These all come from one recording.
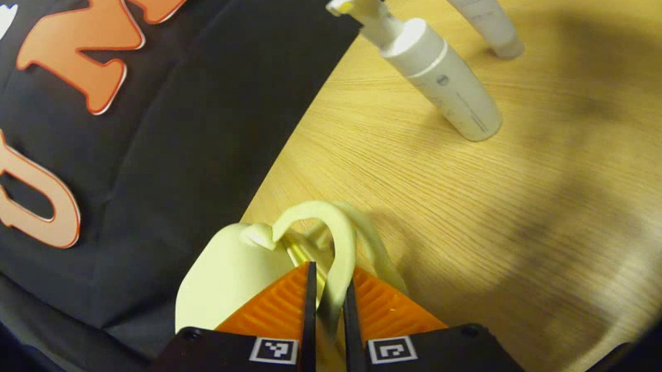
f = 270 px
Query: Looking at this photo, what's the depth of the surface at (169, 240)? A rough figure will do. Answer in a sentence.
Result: Along the camera's viewing axis, the surface at (169, 240) is 608 millimetres out.
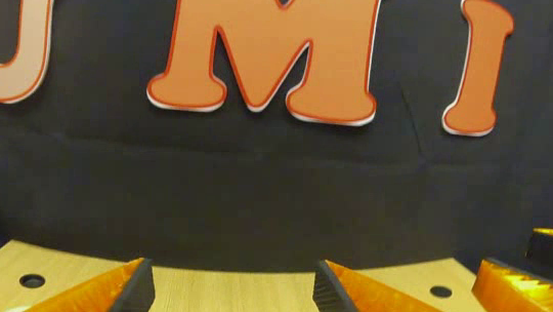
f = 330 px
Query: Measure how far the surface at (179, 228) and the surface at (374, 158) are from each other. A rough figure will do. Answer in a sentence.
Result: A string stretched from the surface at (179, 228) to the surface at (374, 158) would measure 355 millimetres.
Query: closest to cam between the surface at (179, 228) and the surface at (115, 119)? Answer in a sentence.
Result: Depth-wise, of the surface at (179, 228) and the surface at (115, 119), the nearer is the surface at (115, 119).
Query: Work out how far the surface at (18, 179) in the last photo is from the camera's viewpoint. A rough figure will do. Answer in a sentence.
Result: The distance from the camera to the surface at (18, 179) in the last photo comes out to 458 millimetres.
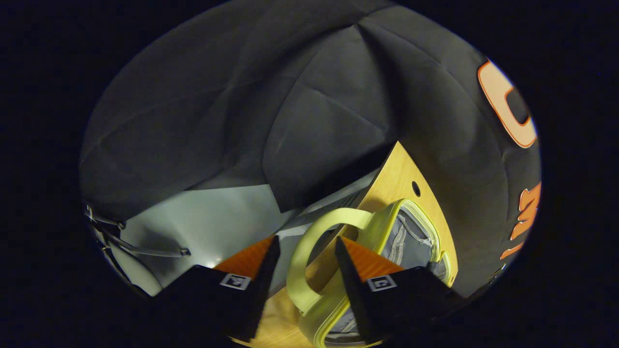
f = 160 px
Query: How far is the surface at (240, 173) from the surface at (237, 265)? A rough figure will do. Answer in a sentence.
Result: The distance from the surface at (240, 173) to the surface at (237, 265) is 719 millimetres.
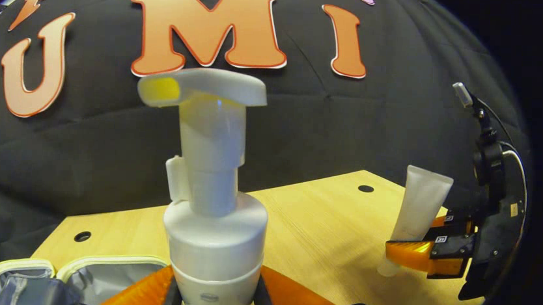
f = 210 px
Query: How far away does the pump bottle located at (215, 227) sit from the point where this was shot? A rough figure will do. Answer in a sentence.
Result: The pump bottle located at (215, 227) appears at a camera distance of 77 millimetres.
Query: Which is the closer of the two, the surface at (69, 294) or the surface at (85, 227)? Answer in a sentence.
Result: Weighing the surface at (69, 294) against the surface at (85, 227) for camera distance, the nearer is the surface at (69, 294).
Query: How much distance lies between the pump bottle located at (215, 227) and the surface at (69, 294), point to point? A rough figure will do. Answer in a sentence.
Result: The 3D distance between the pump bottle located at (215, 227) and the surface at (69, 294) comes to 379 millimetres.
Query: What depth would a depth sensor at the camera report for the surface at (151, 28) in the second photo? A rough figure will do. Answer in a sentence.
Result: The picture puts the surface at (151, 28) in the second photo at a depth of 408 millimetres.
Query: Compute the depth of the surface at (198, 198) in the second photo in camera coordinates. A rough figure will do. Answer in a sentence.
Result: The estimated depth of the surface at (198, 198) in the second photo from the camera is 521 millimetres.
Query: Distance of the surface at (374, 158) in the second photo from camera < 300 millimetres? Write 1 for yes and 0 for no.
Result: 0
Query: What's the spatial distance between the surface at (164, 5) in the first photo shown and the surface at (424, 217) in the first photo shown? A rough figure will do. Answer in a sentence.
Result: Measured point to point, the surface at (164, 5) in the first photo shown and the surface at (424, 217) in the first photo shown are 662 millimetres apart.
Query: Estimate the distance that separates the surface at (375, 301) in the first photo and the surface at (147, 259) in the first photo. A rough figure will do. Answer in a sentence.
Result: distance from the surface at (375, 301) in the first photo to the surface at (147, 259) in the first photo is roughly 749 millimetres
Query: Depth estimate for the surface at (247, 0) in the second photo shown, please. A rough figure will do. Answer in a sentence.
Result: The surface at (247, 0) in the second photo shown sits 409 millimetres from the camera.
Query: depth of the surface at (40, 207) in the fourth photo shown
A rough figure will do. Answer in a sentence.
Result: As far as I can tell, the surface at (40, 207) in the fourth photo shown is 335 millimetres from the camera.
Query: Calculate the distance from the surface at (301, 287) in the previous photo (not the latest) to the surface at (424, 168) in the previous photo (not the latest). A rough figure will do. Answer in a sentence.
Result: The actual distance between the surface at (301, 287) in the previous photo (not the latest) and the surface at (424, 168) in the previous photo (not the latest) is close to 593 millimetres.
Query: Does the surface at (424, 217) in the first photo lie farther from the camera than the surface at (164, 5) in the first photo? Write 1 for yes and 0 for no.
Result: 0
